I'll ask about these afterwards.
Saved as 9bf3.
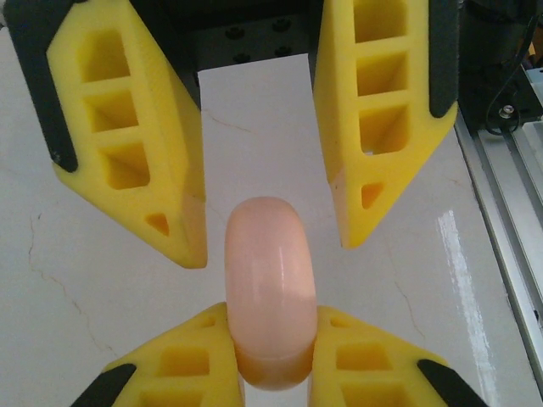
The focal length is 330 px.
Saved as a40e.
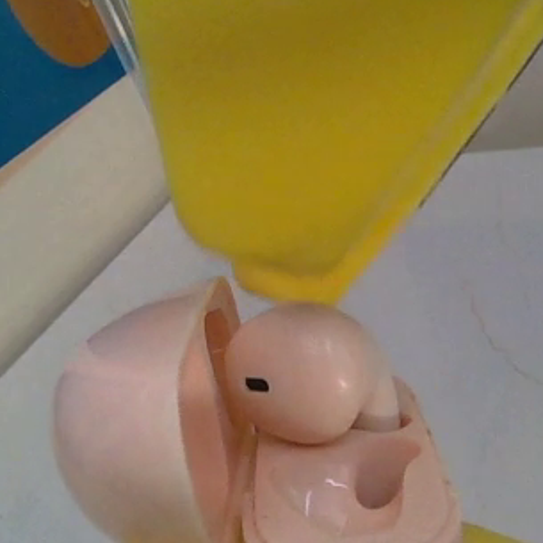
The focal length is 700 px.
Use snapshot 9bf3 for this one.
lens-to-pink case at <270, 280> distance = 68 mm
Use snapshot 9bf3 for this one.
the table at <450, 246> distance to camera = 296 mm
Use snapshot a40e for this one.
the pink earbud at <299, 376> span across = 16 mm
